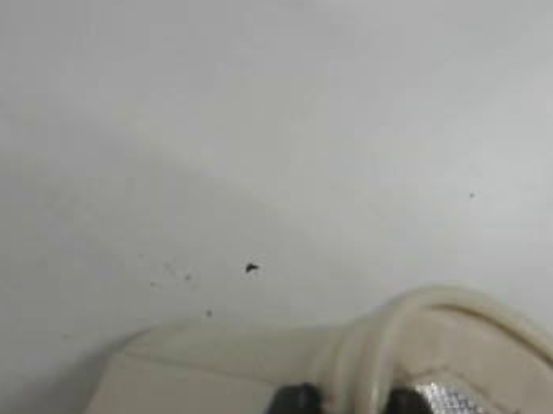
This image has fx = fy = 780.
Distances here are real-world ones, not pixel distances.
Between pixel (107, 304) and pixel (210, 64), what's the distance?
8.6 centimeters
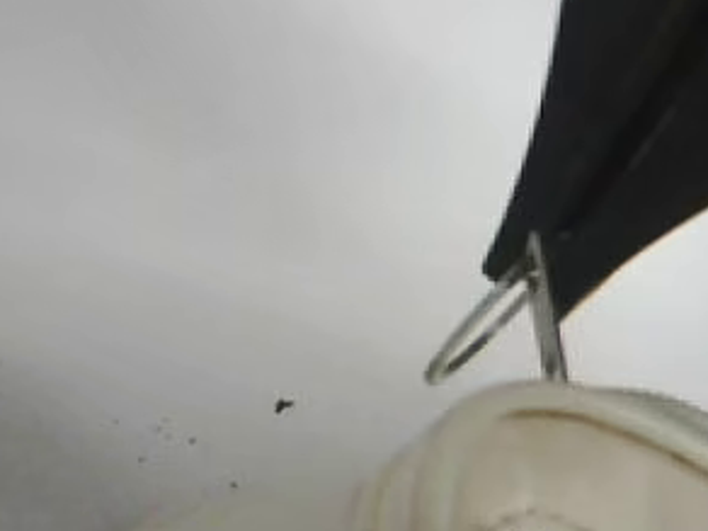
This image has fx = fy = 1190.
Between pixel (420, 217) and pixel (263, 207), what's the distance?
3.8 centimeters
